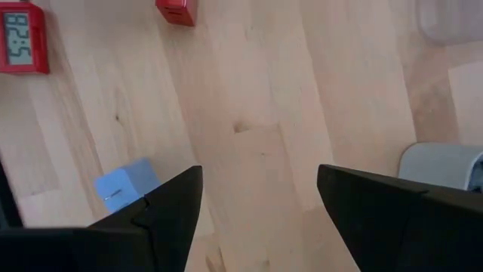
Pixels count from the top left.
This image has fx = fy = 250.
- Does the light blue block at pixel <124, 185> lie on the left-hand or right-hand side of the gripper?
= left
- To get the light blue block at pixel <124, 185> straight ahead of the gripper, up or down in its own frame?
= down
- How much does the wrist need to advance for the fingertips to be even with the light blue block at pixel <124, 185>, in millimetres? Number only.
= 75
